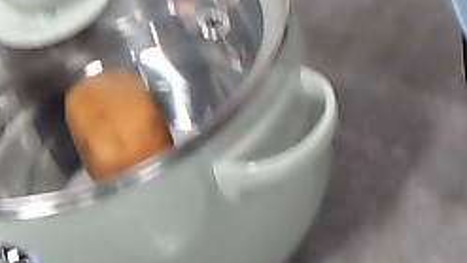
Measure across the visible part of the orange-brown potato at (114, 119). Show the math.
Actual size: about 4.9 cm
Endpoints: (75, 139), (153, 100)
Apparent size = sqrt((153 - 75)^2 + (139 - 100)^2) = 87 px
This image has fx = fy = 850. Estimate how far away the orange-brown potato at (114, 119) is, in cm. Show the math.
Depth = focal length * actual size / apparent size = 850 * 4.9 / 87 = 47.9 cm
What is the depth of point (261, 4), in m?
0.454
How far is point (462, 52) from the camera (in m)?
0.574
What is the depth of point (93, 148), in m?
0.468
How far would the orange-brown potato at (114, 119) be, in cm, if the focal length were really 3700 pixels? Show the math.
Depth = focal length * actual size / apparent size = 3700 * 4.9 / 87 = 208.4 cm
